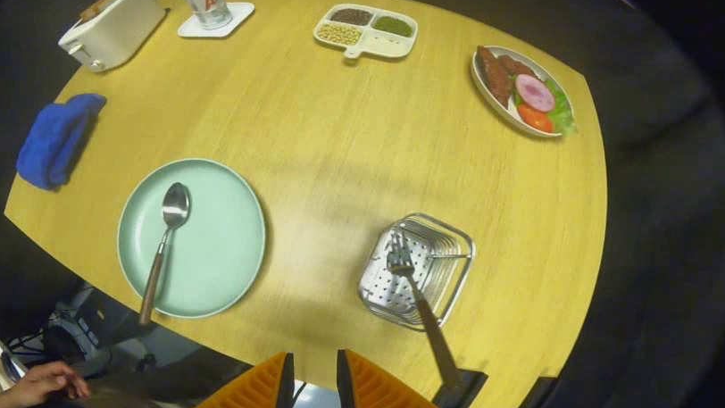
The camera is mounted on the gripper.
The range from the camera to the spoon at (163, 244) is 29.0 centimeters.
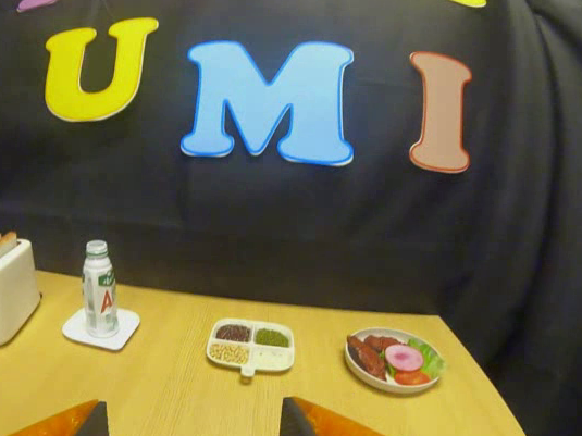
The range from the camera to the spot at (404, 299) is 82.5 centimeters.
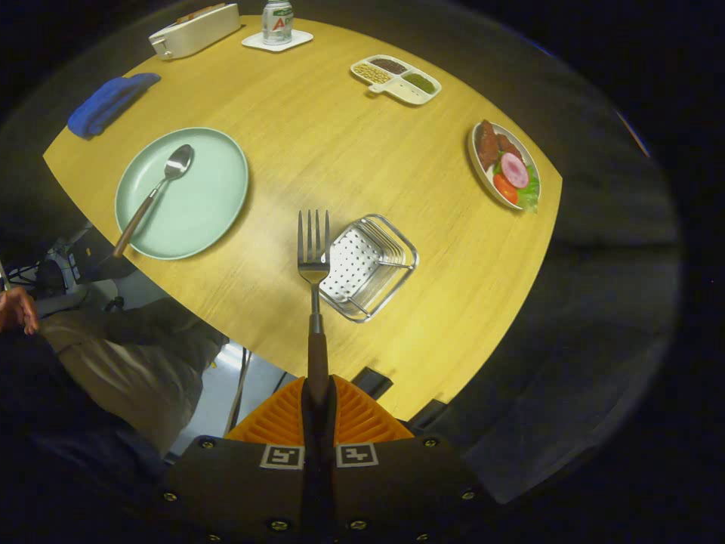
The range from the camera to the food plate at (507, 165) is 37.7 centimeters.
